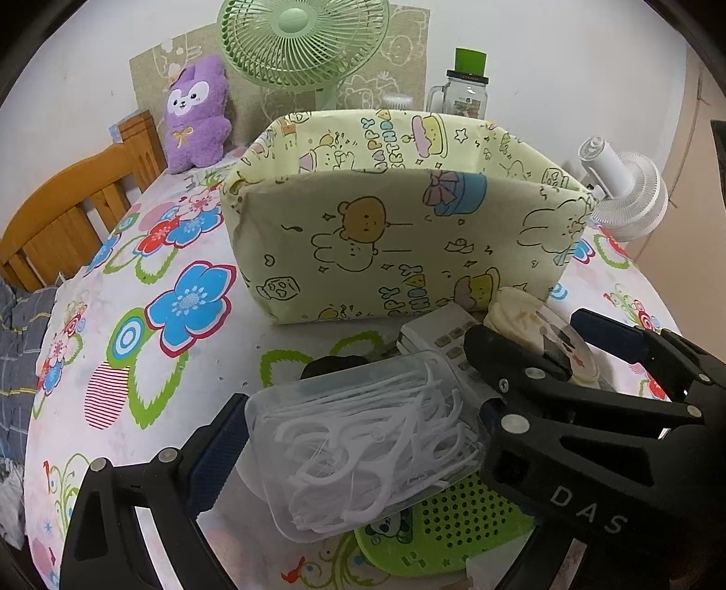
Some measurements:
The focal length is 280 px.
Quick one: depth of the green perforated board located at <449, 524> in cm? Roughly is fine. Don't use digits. nine centimetres
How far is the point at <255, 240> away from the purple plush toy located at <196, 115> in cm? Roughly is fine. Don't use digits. forty-three centimetres
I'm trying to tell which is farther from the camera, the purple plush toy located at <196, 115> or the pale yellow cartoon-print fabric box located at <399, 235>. the purple plush toy
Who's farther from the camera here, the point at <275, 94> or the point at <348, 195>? the point at <275, 94>
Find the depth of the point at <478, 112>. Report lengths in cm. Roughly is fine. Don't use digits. thirty-eight centimetres
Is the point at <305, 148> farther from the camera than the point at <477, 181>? yes
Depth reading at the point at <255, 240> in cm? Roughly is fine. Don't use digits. twelve centimetres
